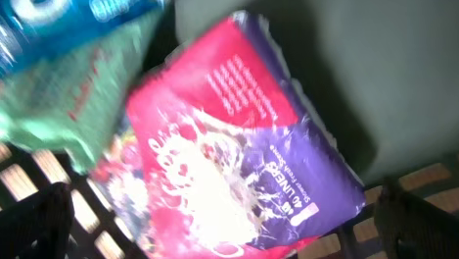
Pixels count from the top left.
**Would the gripper still be short of the packet at (53, 112) after advancing 4.5 centimeters in the direction it points? Yes or no?**
Yes.

**If you want to line up with the packet at (53, 112), is it a left or a right move?**
I'd say left.

